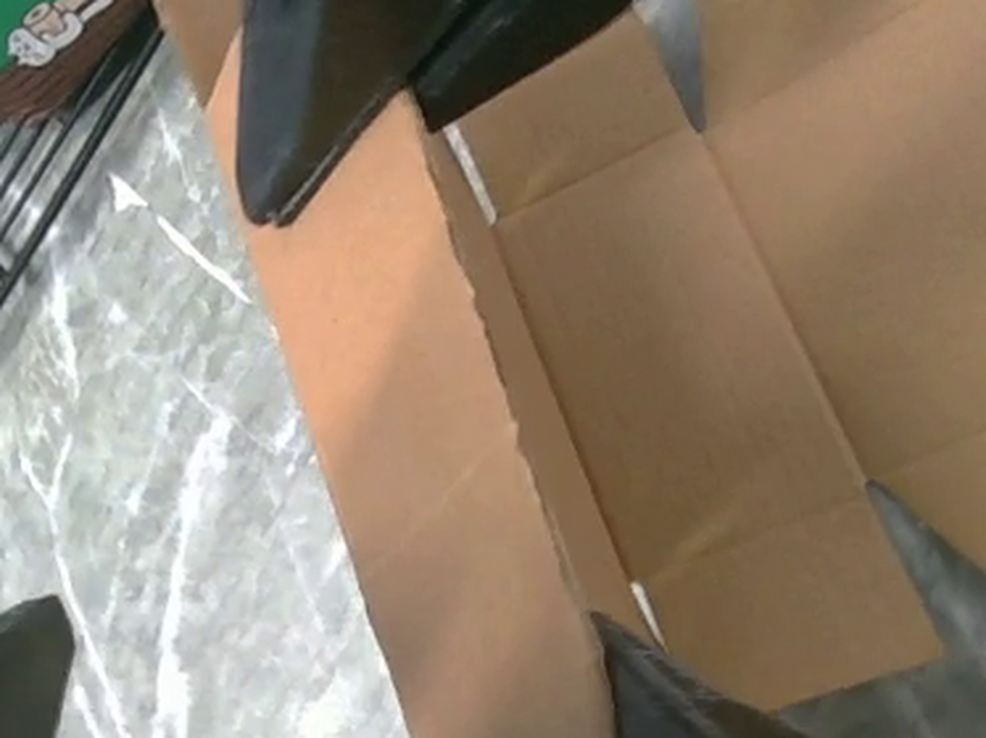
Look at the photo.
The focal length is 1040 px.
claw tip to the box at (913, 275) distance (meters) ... 0.18
